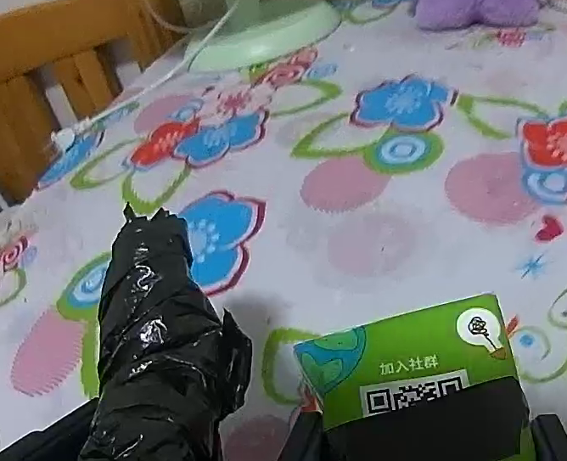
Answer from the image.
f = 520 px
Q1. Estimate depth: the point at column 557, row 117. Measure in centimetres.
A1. I'd estimate 30.5 cm.

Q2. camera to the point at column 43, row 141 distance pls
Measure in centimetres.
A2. That's 84.5 cm.

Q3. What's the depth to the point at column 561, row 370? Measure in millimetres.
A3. Approximately 176 mm.

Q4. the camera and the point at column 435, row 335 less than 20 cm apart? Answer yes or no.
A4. yes

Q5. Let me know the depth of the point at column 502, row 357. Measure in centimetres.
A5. Estimated at 10.3 cm.

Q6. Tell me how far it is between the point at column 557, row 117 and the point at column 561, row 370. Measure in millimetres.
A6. It's about 198 mm.

